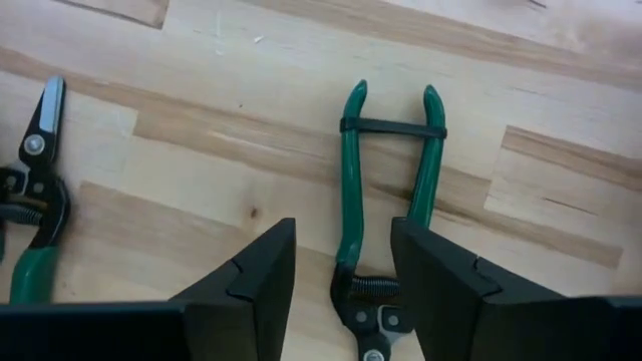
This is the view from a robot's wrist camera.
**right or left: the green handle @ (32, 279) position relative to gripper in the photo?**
left

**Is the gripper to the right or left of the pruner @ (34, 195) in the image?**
right

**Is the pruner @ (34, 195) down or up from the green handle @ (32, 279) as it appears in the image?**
up

